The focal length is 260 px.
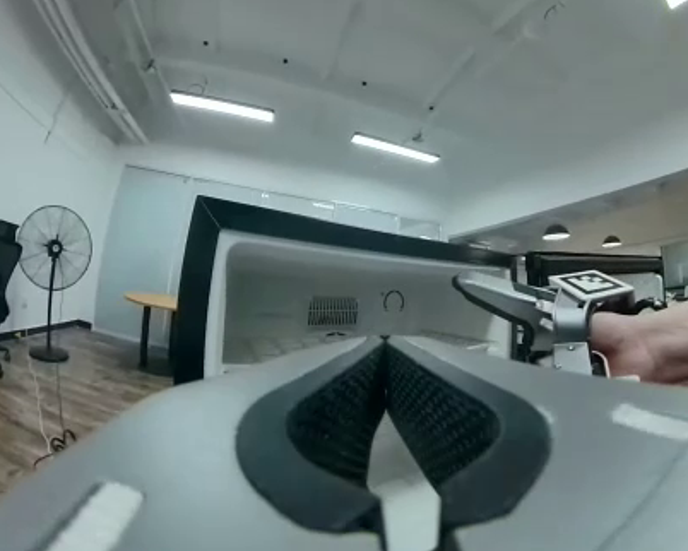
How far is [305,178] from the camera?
462.5 centimetres

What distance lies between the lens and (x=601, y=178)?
2.27m

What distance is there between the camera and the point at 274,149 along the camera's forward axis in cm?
444.9

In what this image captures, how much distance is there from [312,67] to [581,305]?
404.1 cm

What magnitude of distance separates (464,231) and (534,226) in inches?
55.58

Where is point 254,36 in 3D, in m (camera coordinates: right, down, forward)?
(-1.316, -2.934, 2.413)

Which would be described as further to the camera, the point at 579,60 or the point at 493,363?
the point at 579,60

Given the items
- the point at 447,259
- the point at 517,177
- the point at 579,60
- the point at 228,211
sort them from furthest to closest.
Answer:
the point at 517,177
the point at 579,60
the point at 447,259
the point at 228,211

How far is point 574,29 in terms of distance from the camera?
125.9cm

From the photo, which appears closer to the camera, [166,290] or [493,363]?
[493,363]

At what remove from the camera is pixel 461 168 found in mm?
4784

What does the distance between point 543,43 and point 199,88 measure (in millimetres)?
5050

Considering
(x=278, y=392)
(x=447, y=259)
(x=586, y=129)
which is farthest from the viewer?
(x=586, y=129)

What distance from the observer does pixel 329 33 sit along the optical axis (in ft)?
7.51

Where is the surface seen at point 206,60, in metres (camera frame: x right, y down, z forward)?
(-2.175, -2.940, 2.807)

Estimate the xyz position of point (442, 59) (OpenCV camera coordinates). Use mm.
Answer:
(1171, -2716, 2360)

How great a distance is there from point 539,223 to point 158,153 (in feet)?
22.54

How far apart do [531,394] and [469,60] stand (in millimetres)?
3795

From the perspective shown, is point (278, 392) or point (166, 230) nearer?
point (278, 392)

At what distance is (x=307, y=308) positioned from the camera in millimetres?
440

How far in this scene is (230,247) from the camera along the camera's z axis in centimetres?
19.2

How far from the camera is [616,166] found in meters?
2.04

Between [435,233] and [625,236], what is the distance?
3.96 m
